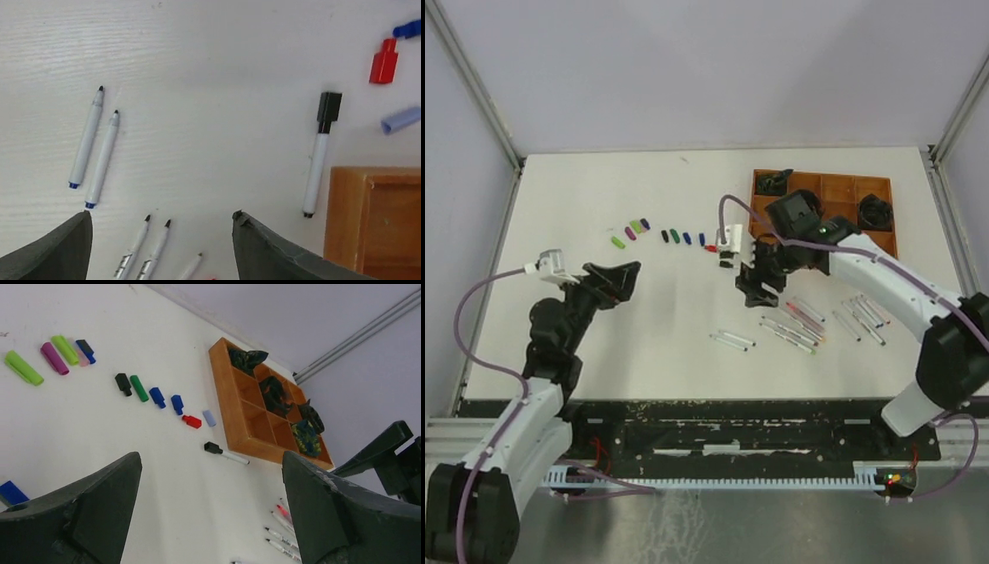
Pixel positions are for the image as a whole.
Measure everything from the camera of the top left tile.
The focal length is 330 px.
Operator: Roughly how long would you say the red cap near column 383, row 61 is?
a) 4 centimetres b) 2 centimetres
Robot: a)
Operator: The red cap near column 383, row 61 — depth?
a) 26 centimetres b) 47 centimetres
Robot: a)
